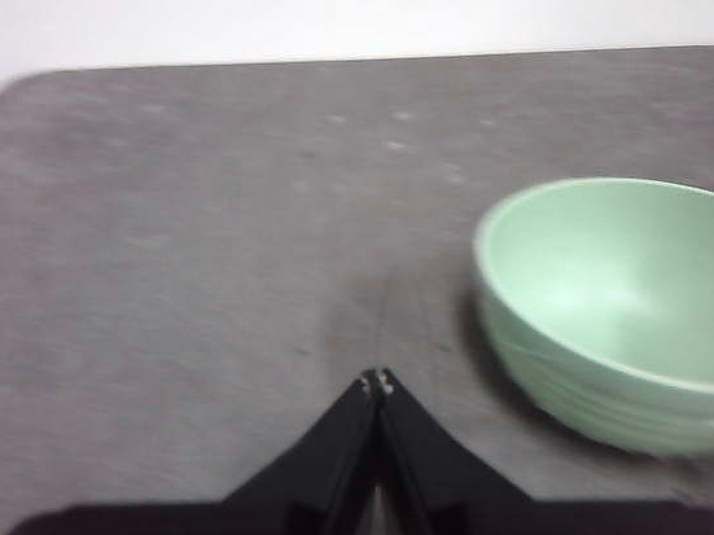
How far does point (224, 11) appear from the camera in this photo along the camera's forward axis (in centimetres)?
72.7

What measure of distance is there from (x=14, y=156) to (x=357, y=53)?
424mm

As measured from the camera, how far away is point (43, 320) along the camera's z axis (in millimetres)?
335

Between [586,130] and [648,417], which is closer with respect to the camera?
[648,417]

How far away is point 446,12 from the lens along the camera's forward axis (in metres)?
0.746

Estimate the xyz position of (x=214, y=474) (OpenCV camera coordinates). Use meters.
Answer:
(-0.060, 0.087, 0.250)

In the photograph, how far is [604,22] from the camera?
30.18 inches

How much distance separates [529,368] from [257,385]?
13.4 cm

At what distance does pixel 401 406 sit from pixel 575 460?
0.175 meters

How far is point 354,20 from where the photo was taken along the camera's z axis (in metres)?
0.744

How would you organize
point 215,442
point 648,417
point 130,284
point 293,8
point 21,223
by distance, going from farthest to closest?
1. point 293,8
2. point 21,223
3. point 130,284
4. point 215,442
5. point 648,417

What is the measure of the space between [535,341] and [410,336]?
0.115 meters

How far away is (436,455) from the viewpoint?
0.091 m

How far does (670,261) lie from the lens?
30.3 cm

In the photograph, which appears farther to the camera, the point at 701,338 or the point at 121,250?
the point at 121,250

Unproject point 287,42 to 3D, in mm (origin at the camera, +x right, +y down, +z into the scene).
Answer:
(-88, -286, 752)

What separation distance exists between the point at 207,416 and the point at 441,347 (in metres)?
0.122

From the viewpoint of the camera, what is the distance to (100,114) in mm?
603

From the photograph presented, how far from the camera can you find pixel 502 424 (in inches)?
10.58

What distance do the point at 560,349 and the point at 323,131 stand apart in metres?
0.404

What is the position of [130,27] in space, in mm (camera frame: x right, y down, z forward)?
(-274, -291, 728)

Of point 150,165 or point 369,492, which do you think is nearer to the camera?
point 369,492

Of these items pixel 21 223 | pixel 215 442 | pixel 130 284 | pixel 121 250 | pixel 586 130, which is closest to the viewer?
pixel 215 442
